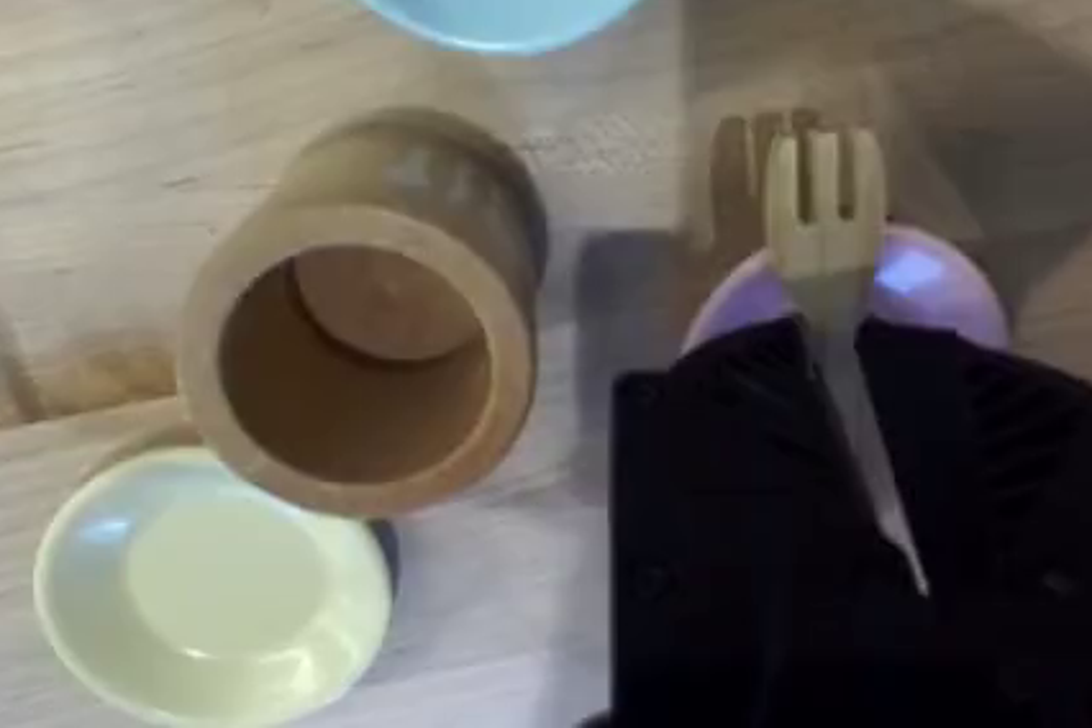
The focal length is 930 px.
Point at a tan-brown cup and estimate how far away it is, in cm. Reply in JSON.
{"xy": [357, 326], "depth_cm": 20.0}
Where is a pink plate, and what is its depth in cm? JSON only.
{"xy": [931, 285], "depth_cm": 21.1}
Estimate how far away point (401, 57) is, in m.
0.193
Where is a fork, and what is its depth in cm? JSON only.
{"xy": [829, 247], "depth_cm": 21.0}
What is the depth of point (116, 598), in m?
0.222
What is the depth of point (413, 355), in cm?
20.5
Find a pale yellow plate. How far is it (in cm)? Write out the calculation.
Location: (214, 590)
Opposite edges: (50, 525), (363, 674)
Span in pixels = √((363 - 50)² + (674 - 525)²) = 347 px
True span ≈ 7.9 cm
Distance = focal length × true span / span in pixels = 930 × 7.9 / 347 = 21.2 cm
